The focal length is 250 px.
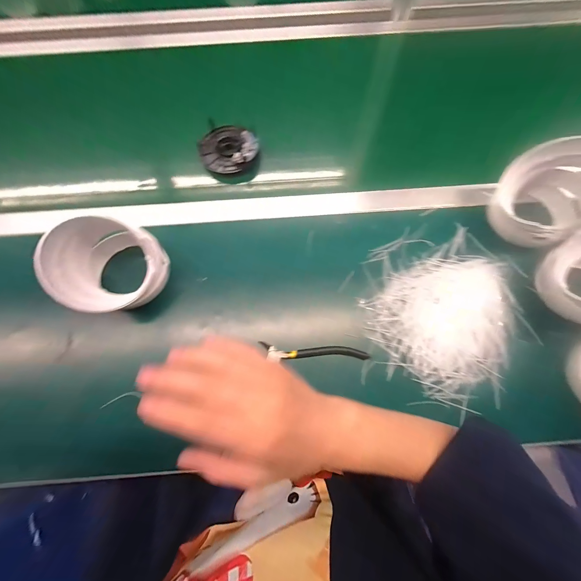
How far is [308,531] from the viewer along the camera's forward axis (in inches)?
7.55

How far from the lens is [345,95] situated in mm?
977

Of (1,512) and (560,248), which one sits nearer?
(1,512)

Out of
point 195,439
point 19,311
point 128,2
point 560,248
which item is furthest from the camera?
point 128,2

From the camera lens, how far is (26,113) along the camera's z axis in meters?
0.89

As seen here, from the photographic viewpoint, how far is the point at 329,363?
376 mm

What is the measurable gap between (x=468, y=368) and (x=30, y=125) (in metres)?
1.51

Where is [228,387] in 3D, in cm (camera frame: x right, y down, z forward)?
(-3.8, 5.9, 15.4)

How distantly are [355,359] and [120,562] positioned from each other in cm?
61.4

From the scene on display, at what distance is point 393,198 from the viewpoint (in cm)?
42.6

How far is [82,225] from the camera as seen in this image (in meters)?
0.33

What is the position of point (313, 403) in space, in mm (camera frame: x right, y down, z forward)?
(17, 81, 182)

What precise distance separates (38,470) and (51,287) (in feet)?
0.83

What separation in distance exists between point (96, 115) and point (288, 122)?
76.9cm

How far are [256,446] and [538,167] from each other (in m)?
0.51

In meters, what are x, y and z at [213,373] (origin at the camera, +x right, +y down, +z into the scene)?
(-0.048, 0.052, 0.158)

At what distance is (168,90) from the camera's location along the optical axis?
39.33 inches

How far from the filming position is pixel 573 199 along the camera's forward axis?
0.40m

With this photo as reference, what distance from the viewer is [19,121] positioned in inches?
35.33

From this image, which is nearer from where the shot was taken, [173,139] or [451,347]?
[451,347]

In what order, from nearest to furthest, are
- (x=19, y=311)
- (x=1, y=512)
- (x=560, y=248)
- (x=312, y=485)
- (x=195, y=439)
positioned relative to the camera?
(x=195, y=439)
(x=312, y=485)
(x=1, y=512)
(x=560, y=248)
(x=19, y=311)

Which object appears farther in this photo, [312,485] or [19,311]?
[19,311]

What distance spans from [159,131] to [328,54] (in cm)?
78.3
